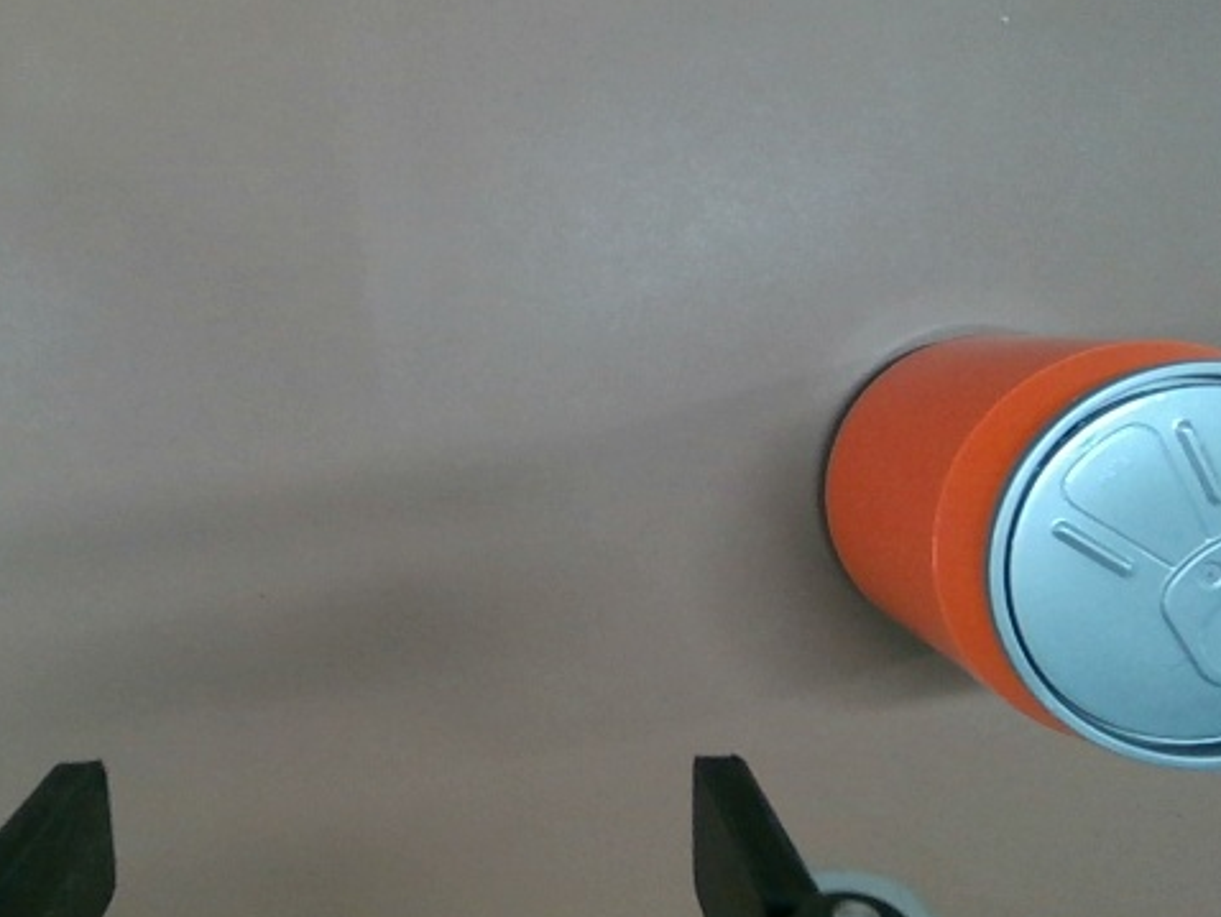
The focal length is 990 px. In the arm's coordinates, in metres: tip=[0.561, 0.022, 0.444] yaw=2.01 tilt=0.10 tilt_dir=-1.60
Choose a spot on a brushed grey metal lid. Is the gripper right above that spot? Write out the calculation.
Brushed grey metal lid: pixel (1135, 547)
Spot straight below the gripper: (512, 458)
Error right in the image ~ 0.260 m
Error up in the image ~ -0.016 m
Image right, in the arm's axes = (cos(yaw), sin(yaw)) = (cos(2.01), sin(2.01)) = (-0.425, 0.905)
Image up, in the arm's axes = (-sin(yaw), cos(yaw)) = (-0.905, -0.425)
Move = error right * image right + error up * image up = 0.260 * (-0.425, 0.905) + (-0.016) * (-0.905, -0.425) = (-0.096, 0.242) m
Target = tip + move = (0.561, 0.022) + (-0.096, 0.242) = (0.465, 0.264) m
Distance to move = sqrt((-0.096)**2 + 0.242**2) = 0.260 m
Lined up (within 0.02 m)? 0.260 >= 0.02, so no
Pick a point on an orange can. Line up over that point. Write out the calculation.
Orange can: pixel (1056, 504)
Spot straight below the gripper: (512, 458)
Error right in the image ~ 0.228 m
Error up in the image ~ 0.002 m
Image right, in the arm's axes = (cos(yaw), sin(yaw)) = (cos(2.01), sin(2.01)) = (-0.425, 0.905)
Image up, in the arm's axes = (-sin(yaw), cos(yaw)) = (-0.905, -0.425)
Move = error right * image right + error up * image up = 0.228 * (-0.425, 0.905) + 0.002 * (-0.905, -0.425) = (-0.099, 0.205) m
Target = tip + move = (0.561, 0.022) + (-0.099, 0.205) = (0.462, 0.227) m
Distance to move = sqrt((-0.099)**2 + 0.205**2) = 0.228 m
Lined up to begin with (within 0.02 m)? 0.228 >= 0.02, so no
